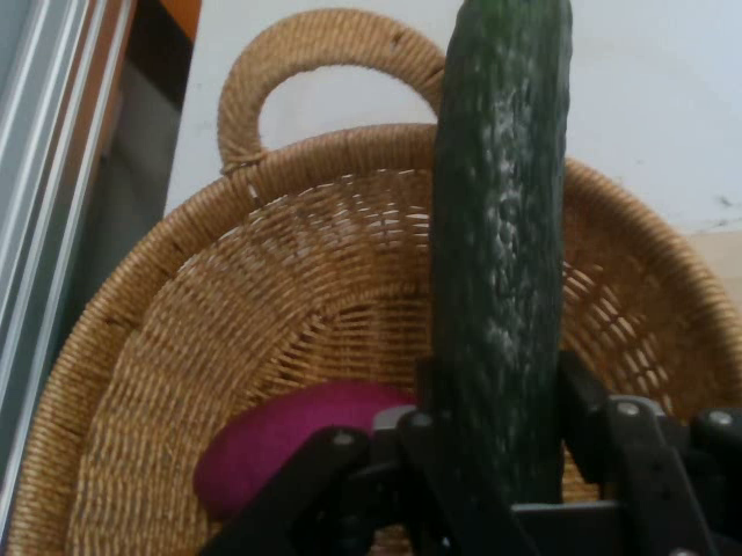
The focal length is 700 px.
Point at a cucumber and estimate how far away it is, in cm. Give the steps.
Pixel: (499, 173)
Edge pixels: (432, 249), (563, 252)
Span in the image = sqrt((563 - 432)**2 + (252 - 249)**2) = 131 px
True span ~ 3.2 cm
Distance from the camera = focal length * true span / span in the image = 700 * 3.2 / 131 = 17.1 cm
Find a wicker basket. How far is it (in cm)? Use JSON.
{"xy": [282, 283], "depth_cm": 32.7}
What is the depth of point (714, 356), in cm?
22.1
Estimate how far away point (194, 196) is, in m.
0.296
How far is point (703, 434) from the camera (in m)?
0.139
